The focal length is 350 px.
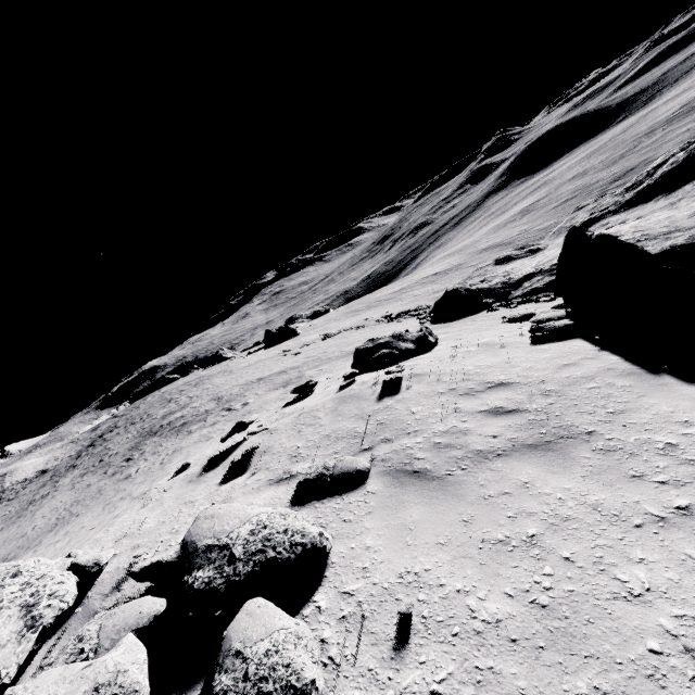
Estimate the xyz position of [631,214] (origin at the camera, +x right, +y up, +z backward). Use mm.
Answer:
(22728, 10647, -27812)

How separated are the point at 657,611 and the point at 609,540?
2.12ft

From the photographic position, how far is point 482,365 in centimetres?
799

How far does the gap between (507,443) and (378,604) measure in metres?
2.76

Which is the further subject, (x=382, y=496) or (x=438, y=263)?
(x=438, y=263)

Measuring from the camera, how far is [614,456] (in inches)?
160

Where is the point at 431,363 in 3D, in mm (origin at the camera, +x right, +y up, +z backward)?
(2250, -421, -9289)

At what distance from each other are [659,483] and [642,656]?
1876 millimetres

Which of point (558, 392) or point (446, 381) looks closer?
point (558, 392)

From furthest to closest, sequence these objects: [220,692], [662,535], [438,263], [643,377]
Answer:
1. [438,263]
2. [643,377]
3. [662,535]
4. [220,692]

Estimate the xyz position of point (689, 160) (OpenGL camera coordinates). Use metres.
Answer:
(26.83, 14.71, -27.30)

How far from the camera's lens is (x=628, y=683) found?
7.11 ft

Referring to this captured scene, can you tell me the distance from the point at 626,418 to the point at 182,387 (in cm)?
4691

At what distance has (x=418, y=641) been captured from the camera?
2.77m

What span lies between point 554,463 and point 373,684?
305 centimetres

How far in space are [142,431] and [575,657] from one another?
32.8 metres

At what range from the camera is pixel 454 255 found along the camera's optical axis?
6519 centimetres

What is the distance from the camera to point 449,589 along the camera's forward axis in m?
3.10

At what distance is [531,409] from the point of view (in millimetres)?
5504

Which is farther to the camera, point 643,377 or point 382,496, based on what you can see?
point 643,377

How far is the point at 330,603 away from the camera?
10.9 feet

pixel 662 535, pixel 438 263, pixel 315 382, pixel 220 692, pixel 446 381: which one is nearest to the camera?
pixel 220 692

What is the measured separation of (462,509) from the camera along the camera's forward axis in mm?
3922
